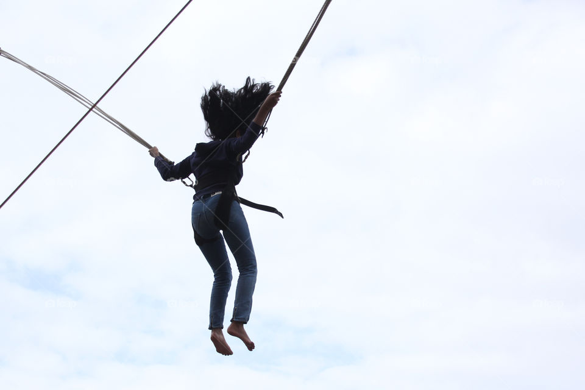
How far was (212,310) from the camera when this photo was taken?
549cm

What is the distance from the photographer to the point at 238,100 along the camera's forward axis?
5828mm

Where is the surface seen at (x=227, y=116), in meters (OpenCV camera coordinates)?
(-0.54, -0.65, 5.75)

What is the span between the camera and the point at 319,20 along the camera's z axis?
5.11m

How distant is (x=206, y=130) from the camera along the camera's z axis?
587 centimetres

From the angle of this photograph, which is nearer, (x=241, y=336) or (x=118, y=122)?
(x=241, y=336)

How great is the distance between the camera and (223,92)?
584 centimetres

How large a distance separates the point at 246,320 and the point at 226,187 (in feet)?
3.42

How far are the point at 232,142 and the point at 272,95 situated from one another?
497 millimetres

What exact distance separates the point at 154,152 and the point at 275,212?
4.52 feet

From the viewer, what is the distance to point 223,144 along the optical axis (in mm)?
5441

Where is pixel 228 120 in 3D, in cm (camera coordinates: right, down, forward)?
(-53, -62, 575)

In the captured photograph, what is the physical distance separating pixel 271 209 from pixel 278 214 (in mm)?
77

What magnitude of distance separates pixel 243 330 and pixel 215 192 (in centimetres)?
110

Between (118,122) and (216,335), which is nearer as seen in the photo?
(216,335)

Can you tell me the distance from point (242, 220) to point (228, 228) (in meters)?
0.13

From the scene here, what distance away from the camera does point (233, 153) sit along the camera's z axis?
5359mm

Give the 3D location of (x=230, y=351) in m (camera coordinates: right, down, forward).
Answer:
(-0.48, 1.21, 5.34)

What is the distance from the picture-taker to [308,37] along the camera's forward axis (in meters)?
5.12

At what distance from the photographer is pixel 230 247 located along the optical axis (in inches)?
214
